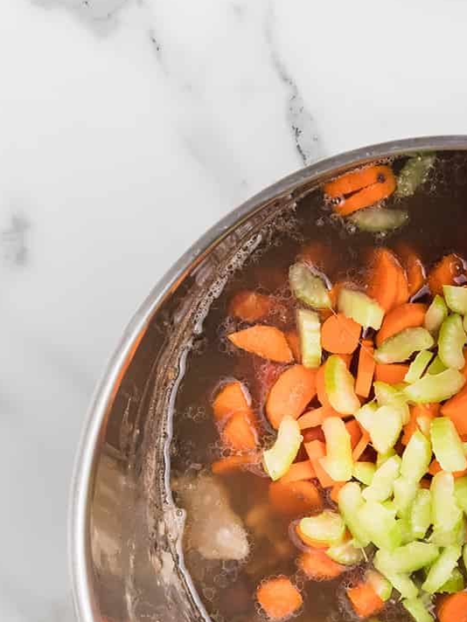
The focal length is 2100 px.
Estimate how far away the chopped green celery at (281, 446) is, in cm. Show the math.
Edges: (298, 422), (268, 476)
Physical size ≈ 2.3 cm
Apparent size = √((298 − 268)² + (476 − 422)²) = 62 px
Depth = focal length × physical size / apparent size = 2100 × 2.3 / 62 = 77.9 cm
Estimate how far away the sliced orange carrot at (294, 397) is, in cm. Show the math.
Edges: (314, 370), (272, 426)
Physical size ≈ 2.6 cm
Apparent size = √((314 − 272)² + (426 − 370)²) = 70 px
Depth = focal length × physical size / apparent size = 2100 × 2.6 / 70 = 78.0 cm
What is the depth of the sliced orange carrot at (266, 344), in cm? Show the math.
Edges: (232, 332), (294, 360)
Physical size ≈ 2.5 cm
Apparent size = √((294 − 232)² + (360 − 332)²) = 68 px
Depth = focal length × physical size / apparent size = 2100 × 2.5 / 68 = 77.2 cm
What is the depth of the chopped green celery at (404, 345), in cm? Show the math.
Edges: (376, 361), (430, 332)
Physical size ≈ 2.2 cm
Apparent size = √((430 − 376)² + (361 − 332)²) = 61 px
Depth = focal length × physical size / apparent size = 2100 × 2.2 / 61 = 75.7 cm
